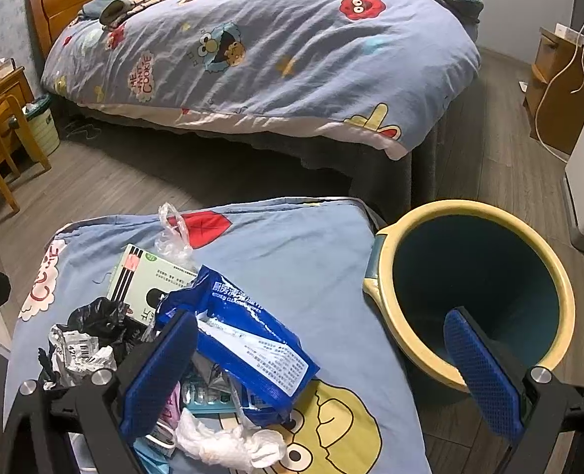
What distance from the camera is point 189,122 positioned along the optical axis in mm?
685

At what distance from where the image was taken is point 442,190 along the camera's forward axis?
78.0 centimetres

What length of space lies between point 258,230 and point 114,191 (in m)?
0.74

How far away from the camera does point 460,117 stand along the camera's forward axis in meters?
1.09

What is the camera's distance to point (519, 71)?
1.73 meters

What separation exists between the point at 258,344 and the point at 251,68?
514mm

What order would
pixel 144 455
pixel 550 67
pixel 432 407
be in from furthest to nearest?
1. pixel 550 67
2. pixel 432 407
3. pixel 144 455

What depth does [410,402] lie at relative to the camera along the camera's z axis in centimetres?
24.1

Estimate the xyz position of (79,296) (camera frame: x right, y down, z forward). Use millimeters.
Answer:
(-296, 83, 344)

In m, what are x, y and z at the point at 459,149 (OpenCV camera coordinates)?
(0.580, -0.306, 0.918)

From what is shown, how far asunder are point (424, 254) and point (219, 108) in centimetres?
50.6

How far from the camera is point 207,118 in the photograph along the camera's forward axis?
635 millimetres

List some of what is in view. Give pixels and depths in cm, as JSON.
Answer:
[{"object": "blue cartoon-print cushion", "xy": [325, 262], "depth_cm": 35.6}]

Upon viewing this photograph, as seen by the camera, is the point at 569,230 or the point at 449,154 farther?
the point at 449,154

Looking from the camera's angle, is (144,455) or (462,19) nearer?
(144,455)

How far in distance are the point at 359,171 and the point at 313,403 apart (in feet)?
1.36

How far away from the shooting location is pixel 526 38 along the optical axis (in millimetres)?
1643

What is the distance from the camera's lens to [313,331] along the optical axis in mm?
302
